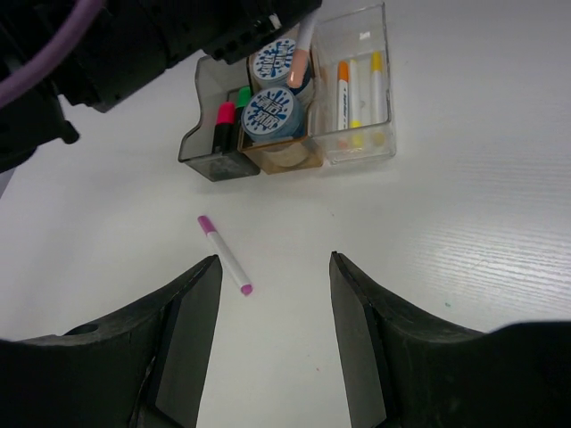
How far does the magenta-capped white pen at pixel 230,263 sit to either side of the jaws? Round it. left 0.06 m
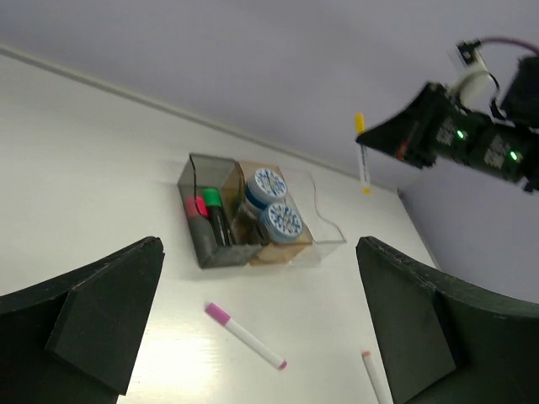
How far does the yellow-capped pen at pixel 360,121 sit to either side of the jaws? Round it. right 0.14 m
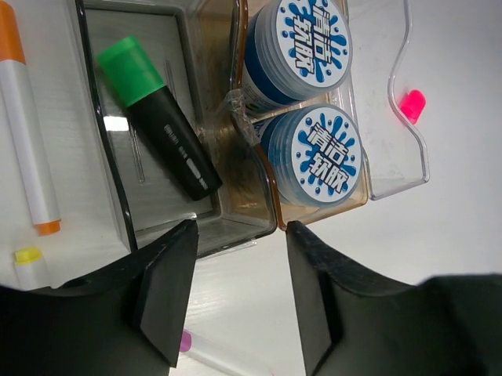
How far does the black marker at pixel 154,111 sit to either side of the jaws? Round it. left 0.05 m
